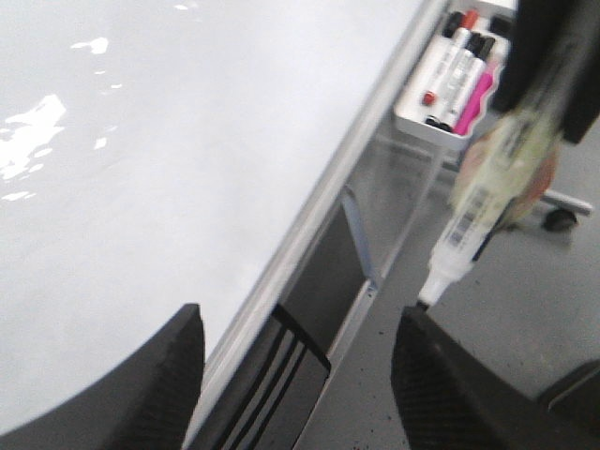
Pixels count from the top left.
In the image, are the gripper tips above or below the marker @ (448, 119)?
below
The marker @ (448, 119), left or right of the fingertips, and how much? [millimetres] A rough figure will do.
right: 165 mm
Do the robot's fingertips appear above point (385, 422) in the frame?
yes
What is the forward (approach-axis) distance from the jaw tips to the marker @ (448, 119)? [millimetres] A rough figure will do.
402 mm
